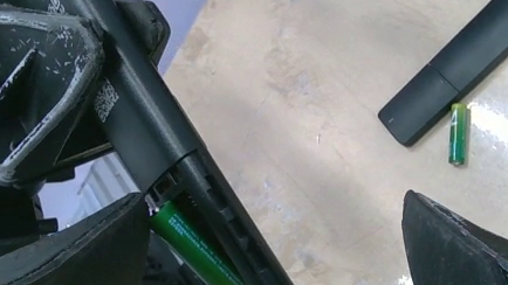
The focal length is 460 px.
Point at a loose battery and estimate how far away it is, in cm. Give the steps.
Location: (458, 133)
Edges: (457, 165), (461, 103)
Apparent span = √((461 − 457)² + (165 − 103)²) = 62 px
Real span ≈ 4.4 cm
Depth = focal length × real span ÷ apparent span = 460 × 4.4 ÷ 62 = 32.6 cm
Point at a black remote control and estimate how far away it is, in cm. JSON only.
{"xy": [119, 95], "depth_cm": 13.9}
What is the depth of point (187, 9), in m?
0.614
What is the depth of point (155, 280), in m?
0.481
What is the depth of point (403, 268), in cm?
32.9
